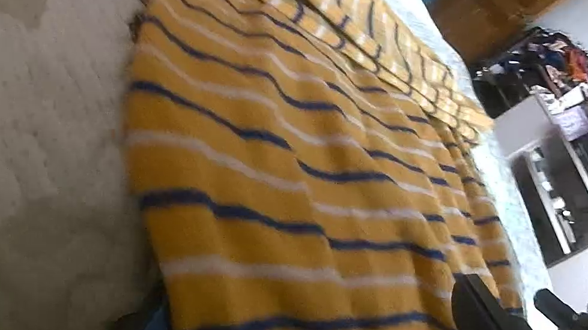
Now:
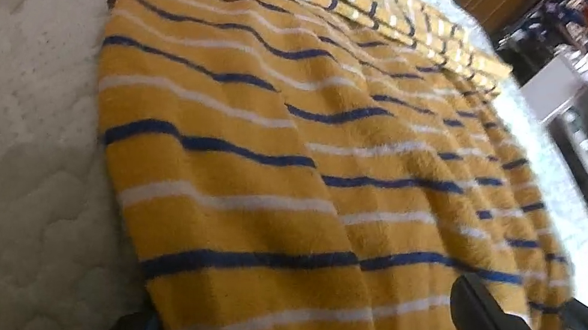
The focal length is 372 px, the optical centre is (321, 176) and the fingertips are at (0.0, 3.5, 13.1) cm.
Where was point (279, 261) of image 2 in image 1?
[291, 323]
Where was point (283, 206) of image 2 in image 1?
[299, 277]
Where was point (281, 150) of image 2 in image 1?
[296, 215]
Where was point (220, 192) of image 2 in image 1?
[246, 263]
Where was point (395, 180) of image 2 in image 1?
[387, 243]
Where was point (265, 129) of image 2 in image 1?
[281, 193]
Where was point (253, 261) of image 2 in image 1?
[270, 326]
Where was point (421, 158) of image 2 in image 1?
[414, 227]
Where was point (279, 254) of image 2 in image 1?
[292, 318]
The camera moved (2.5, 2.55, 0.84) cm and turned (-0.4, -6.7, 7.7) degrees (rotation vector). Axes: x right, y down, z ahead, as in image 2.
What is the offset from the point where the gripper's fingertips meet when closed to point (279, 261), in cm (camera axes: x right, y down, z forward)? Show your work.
Same point in image 1: (291, 323)
Lens distortion: small
With the camera's turn undone = (291, 323) rotated by (0.4, 6.7, -7.7) degrees = (354, 320)
Shift in x = 354 - 279 = 75 px
Pixels from centre = 354 - 321 = 33 px
Depth = (focal length * move right - pixels from centre * move ahead) / shift = (372 * 2.5 - 33 * 0.84) / 75 = (930 - 27.72) / 75 = 902.28 / 75 = 12.0 cm
Right of the camera = (x - centre x) * depth / focal length = (279 - 321) * 12.0 / 372 = -1.4 cm
Down from the camera = (y - centre y) * depth / focal length = (261 - 176) * 12.0 / 372 = 2.7 cm
Offset = (right, down, depth) - fingertips = (-1.4, 2.7, 12.0) - (0.0, 3.5, 13.1) = (-1.4, -0.8, -1.1) cm
Would closing now pinch that exact spot? yes
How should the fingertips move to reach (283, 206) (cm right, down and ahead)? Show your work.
Same point in image 1: (299, 277)
Lens distortion: small
With the camera's turn undone = (299, 277) rotated by (0.4, 6.7, -7.7) degrees = (356, 274)
Shift in x = 356 - 283 = 73 px
Pixels from centre = 356 - 321 = 35 px
Depth = (focal length * move right - pixels from centre * move ahead) / shift = (372 * 2.5 - 35 * 0.84) / 73 = (930 - 29.4) / 73 = 900.6 / 73 = 12.3 cm
Right of the camera = (x - centre x) * depth / focal length = (283 - 321) * 12.3 / 372 = -1.3 cm
Down from the camera = (y - centre y) * depth / focal length = (206 - 176) * 12.3 / 372 = 1.0 cm
Offset = (right, down, depth) - fingertips = (-1.3, 1.0, 12.3) - (0.0, 3.5, 13.1) = (-1.3, -2.5, -0.8) cm
Would closing now pinch that exact spot? no
